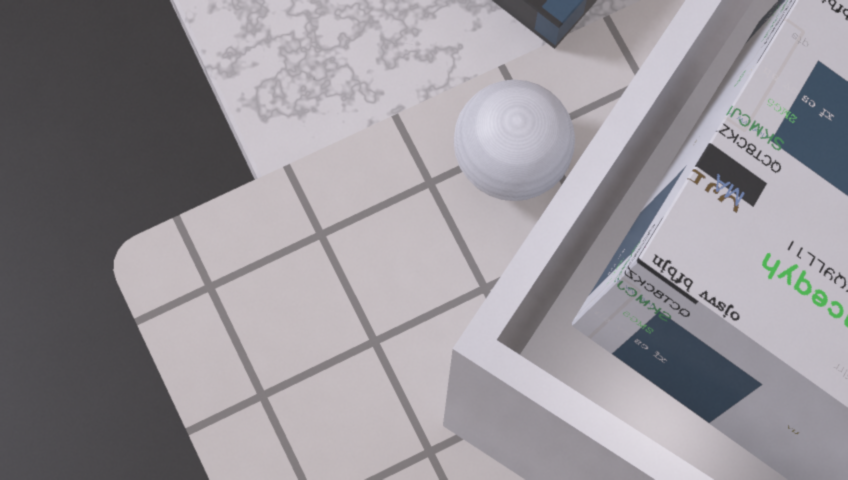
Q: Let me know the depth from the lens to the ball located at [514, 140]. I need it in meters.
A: 0.847 metres.
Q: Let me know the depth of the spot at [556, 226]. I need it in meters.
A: 0.717 metres.
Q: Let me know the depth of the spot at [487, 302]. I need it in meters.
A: 0.709 metres.
